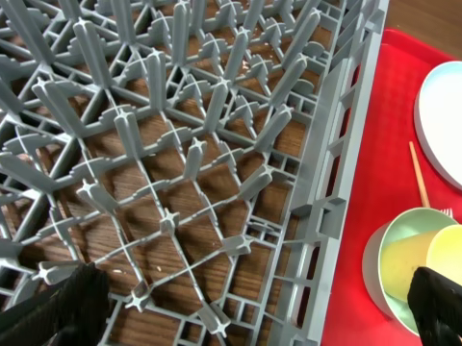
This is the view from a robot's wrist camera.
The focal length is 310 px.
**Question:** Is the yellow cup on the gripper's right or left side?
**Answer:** Right.

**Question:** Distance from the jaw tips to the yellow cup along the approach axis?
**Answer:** 0.142 meters.

